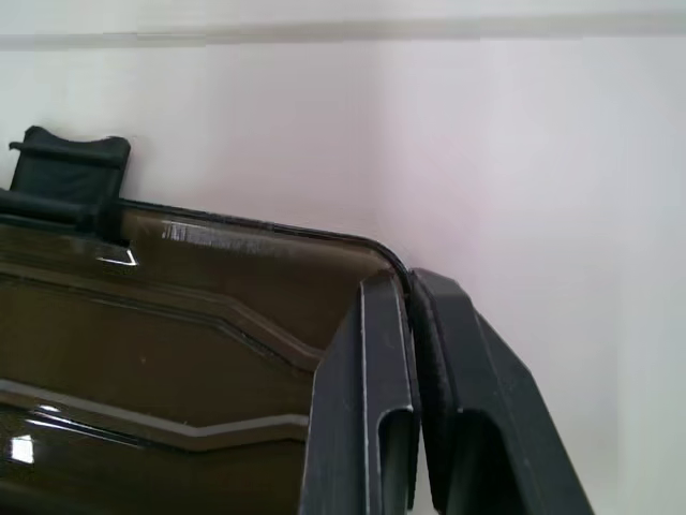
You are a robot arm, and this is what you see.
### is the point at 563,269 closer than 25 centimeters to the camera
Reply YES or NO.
YES.

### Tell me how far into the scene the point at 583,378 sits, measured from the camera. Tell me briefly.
About 9.9 centimeters.

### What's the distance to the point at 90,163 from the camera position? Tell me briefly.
Roughly 11.6 centimeters from the viewpoint.

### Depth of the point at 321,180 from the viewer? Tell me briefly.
About 11.2 centimeters.

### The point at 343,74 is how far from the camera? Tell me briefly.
Close to 11.7 centimeters.

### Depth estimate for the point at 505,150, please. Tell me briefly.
Depth: 10.9 centimeters.

